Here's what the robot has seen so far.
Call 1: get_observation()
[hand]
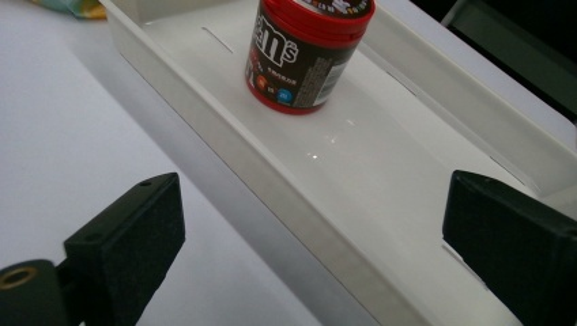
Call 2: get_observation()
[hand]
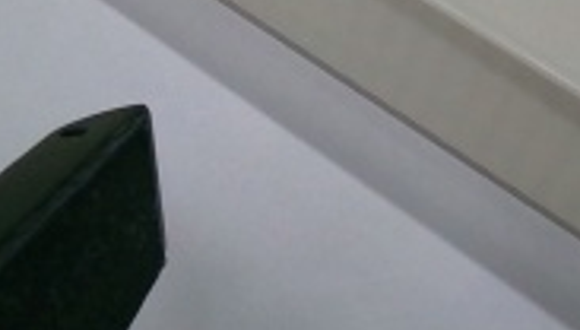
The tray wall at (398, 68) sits 15.8 cm from the camera.
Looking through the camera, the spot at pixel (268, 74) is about 17.7 cm away.
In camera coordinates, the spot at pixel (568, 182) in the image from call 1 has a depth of 22.3 cm.
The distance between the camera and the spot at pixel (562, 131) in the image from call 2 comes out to 13.7 cm.
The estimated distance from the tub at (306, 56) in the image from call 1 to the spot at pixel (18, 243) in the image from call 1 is 16.2 cm.
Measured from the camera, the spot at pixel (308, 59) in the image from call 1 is 16.6 cm away.
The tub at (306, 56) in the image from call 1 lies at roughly 16.5 cm from the camera.
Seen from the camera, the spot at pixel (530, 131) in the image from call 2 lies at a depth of 14.3 cm.
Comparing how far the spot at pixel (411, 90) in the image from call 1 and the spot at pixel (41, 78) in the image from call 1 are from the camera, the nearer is the spot at pixel (41, 78) in the image from call 1.
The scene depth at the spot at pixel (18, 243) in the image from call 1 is 12.4 cm.
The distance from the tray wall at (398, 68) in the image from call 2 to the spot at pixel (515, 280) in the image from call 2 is 5.5 cm.
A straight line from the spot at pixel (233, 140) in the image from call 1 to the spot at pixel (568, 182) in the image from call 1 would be 25.2 cm long.
